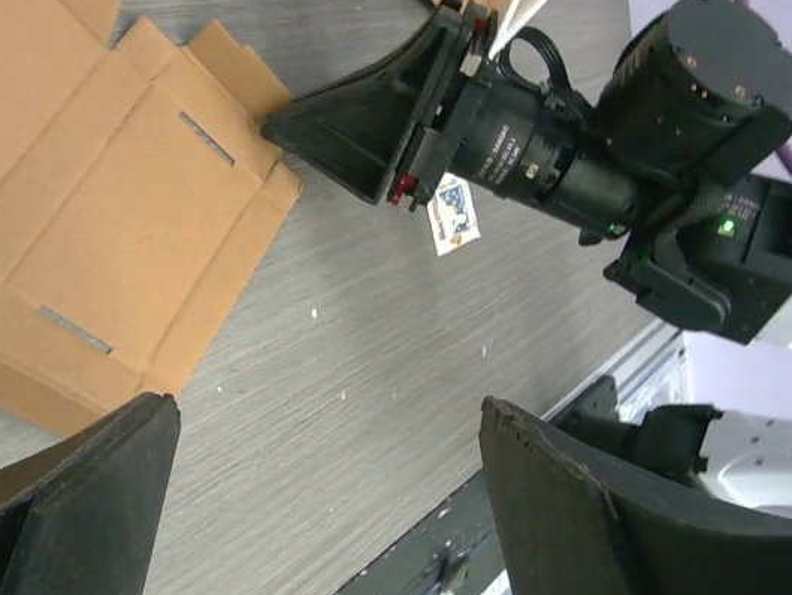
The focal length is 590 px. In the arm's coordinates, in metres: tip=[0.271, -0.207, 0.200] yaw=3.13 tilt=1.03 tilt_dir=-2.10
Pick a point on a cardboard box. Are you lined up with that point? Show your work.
Cardboard box: pixel (106, 196)
Going straight down, the gripper lands at: (92, 357)
Gap right in the picture ≈ 0.007 m
Gap up in the picture ≈ 0.080 m
Picture right, in the arm's axes = (cos(yaw), sin(yaw)) = (cos(3.13), sin(3.13)) = (-1.000, 0.012)
Picture up, in the arm's axes = (-sin(yaw), cos(yaw)) = (-0.012, -1.000)
Move = gap right * picture right + gap up * picture up = 0.007 * (-1.000, 0.012) + 0.080 * (-0.012, -1.000) = (-0.008, -0.080) m
New position = tip + move = (0.271, -0.207) + (-0.008, -0.080) = (0.263, -0.287) m
Length of the move = sqrt((-0.008)^2 + (-0.080)^2) = 0.080 m
Lined up (within 0.02 m)? 0.080 >= 0.02, so no
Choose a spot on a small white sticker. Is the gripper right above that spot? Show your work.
Small white sticker: pixel (452, 214)
Going straight down, the gripper lands at: (92, 357)
Gap right in the picture ≈ 0.274 m
Gap up in the picture ≈ 0.099 m
Picture right, in the arm's axes = (cos(yaw), sin(yaw)) = (cos(3.13), sin(3.13)) = (-1.000, 0.012)
Picture up, in the arm's axes = (-sin(yaw), cos(yaw)) = (-0.012, -1.000)
Move = gap right * picture right + gap up * picture up = 0.274 * (-1.000, 0.012) + 0.099 * (-0.012, -1.000) = (-0.275, -0.096) m
New position = tip + move = (0.271, -0.207) + (-0.275, -0.096) = (-0.004, -0.303) m
Length of the move = sqrt((-0.275)^2 + (-0.096)^2) = 0.291 m
Lined up (within 0.02 m)? 0.291 >= 0.02, so no
